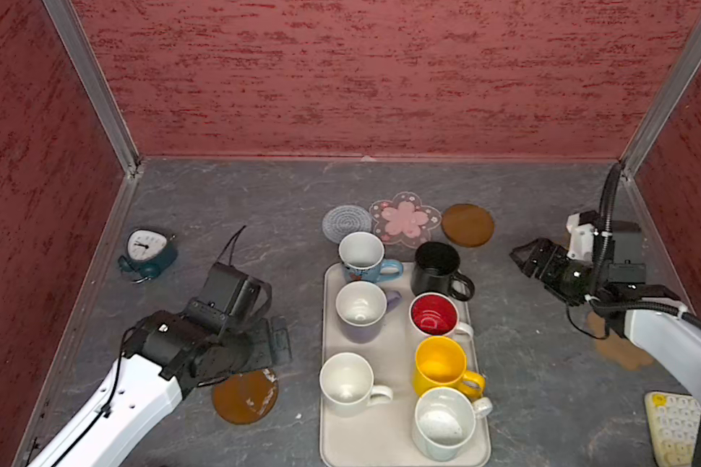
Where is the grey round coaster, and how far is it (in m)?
(339, 221), 1.119 m
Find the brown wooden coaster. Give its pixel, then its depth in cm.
(468, 225), 111.7 cm
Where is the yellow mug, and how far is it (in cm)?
(439, 362), 89.5 cm
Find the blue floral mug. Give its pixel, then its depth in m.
(360, 252), 1.002 m
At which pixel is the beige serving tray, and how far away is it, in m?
(407, 391), 0.877 m
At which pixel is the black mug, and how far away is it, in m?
(435, 262), 0.954 m
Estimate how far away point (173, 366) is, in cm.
51.3
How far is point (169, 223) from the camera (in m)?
1.123
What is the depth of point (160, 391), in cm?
49.9
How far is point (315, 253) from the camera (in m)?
1.088
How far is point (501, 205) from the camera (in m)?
1.161
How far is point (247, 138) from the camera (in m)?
1.227
